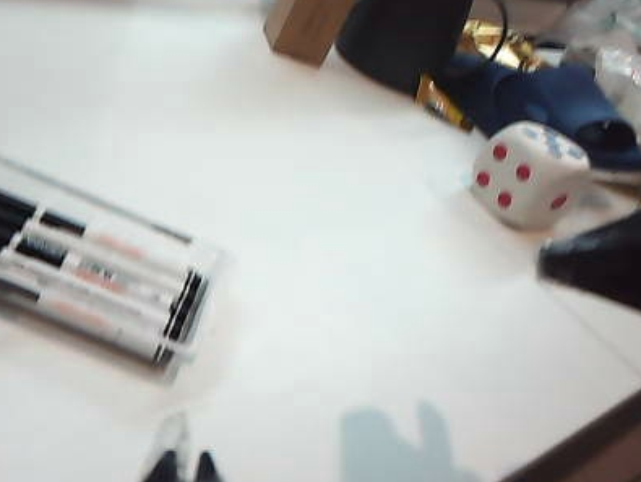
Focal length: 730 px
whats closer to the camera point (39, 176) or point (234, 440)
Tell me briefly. Of point (39, 176) and point (234, 440), the shallower in depth is point (234, 440).
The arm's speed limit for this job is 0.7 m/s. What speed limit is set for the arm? The arm's speed limit is set to 0.7 m/s.
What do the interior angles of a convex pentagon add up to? 540 degrees
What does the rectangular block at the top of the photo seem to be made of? The block seems to be made of wood.
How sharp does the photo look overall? The photo looks soft and somewhat blurry.
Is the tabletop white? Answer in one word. Yes
